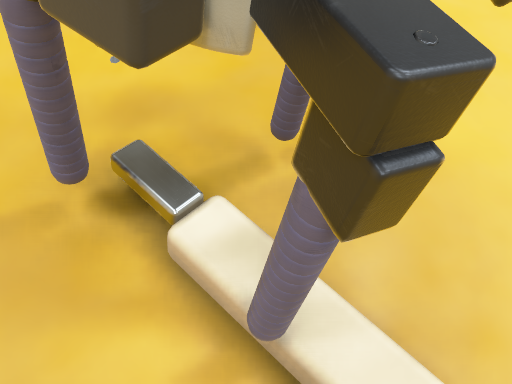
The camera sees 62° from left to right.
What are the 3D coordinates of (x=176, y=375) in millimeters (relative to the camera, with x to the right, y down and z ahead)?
(-33, 76, 176)

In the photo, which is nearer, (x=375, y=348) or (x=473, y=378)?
(x=375, y=348)

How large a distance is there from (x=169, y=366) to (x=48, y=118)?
112 mm

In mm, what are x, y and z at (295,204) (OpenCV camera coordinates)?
(10, 3, 105)

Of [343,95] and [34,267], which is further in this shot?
[34,267]

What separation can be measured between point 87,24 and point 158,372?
0.141 meters

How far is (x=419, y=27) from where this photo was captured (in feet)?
0.232

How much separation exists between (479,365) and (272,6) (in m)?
0.191

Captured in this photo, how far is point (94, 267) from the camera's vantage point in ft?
0.656

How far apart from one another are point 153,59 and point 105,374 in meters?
0.138

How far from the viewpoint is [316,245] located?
4.31 inches

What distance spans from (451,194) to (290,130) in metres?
0.111

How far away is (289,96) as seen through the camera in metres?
0.216

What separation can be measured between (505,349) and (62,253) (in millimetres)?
217

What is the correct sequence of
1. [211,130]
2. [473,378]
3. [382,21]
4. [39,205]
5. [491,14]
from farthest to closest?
[491,14], [211,130], [39,205], [473,378], [382,21]

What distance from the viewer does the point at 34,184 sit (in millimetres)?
223

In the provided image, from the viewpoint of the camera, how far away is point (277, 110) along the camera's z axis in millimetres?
227

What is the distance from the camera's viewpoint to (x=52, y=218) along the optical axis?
0.212 m

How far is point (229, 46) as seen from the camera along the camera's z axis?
0.104 m

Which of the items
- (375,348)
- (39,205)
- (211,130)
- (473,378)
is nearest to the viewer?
(375,348)

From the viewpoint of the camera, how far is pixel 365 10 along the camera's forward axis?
0.071 m

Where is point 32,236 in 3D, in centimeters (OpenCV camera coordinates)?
(-10.8, 2.1, 20.5)
